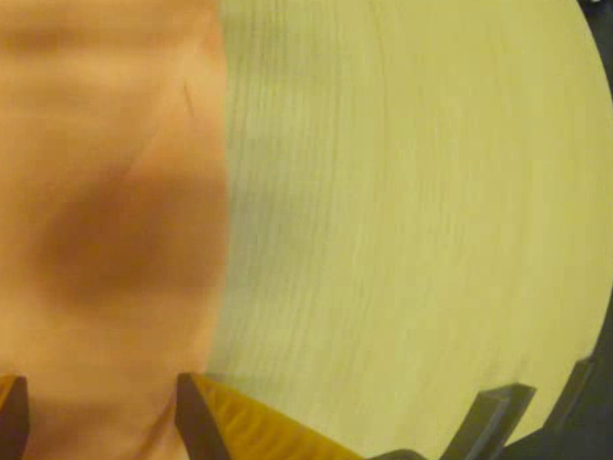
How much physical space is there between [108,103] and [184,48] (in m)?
0.035

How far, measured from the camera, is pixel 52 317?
10.7 cm

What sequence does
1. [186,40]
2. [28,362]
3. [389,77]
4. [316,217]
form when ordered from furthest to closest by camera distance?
[389,77], [316,217], [186,40], [28,362]

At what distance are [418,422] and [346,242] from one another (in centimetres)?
11.3

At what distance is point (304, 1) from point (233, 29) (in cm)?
4.0

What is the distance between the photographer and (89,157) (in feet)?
0.364

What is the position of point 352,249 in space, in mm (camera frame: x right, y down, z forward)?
(18, 8, 159)

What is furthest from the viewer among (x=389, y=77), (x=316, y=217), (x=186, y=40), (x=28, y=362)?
(x=389, y=77)

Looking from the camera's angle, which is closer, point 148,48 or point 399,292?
point 148,48

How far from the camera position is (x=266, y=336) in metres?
0.143

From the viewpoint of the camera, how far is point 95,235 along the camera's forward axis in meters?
0.113

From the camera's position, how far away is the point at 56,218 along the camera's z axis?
106 mm

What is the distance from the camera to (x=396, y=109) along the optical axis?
173 mm

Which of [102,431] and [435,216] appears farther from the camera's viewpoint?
[435,216]

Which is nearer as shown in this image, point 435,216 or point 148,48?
point 148,48

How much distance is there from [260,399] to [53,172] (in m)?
0.114

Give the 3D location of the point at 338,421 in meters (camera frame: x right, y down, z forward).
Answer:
(0.022, 0.086, 0.161)

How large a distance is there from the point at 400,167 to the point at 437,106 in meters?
0.045

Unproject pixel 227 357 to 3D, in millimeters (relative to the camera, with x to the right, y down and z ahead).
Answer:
(-23, 49, 137)

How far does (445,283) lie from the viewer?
0.186 m

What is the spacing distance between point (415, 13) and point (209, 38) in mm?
120

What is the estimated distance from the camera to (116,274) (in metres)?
0.116

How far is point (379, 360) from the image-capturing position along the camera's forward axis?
168 mm
